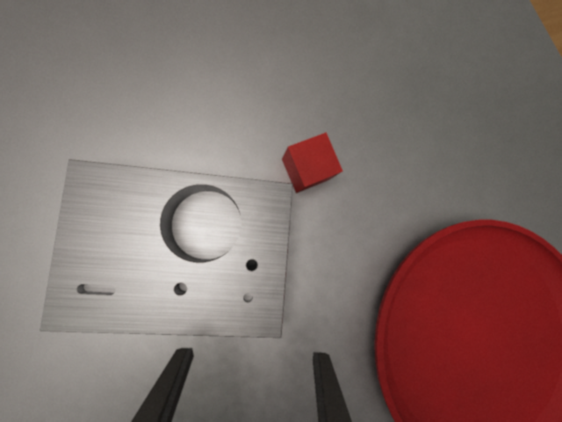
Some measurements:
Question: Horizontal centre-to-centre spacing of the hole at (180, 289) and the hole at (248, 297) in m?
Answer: Roughly 0.032 metres.

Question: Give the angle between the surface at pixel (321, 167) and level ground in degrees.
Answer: Roughly 0 deg.

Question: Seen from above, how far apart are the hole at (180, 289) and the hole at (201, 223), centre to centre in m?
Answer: Roughly 0.032 metres.

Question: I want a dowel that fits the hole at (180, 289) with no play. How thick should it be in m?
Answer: Roughly 0.006 metres.

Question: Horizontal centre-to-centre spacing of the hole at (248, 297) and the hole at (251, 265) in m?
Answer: Roughly 0.016 metres.

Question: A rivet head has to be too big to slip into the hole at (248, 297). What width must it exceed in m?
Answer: Roughly 0.005 metres.

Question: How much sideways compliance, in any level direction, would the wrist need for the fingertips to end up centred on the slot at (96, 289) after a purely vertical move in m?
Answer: Roughly 0.073 metres.

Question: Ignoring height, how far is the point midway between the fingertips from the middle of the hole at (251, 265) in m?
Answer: Roughly 0.032 metres.

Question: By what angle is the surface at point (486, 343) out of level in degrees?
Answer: Roughly 0 deg.

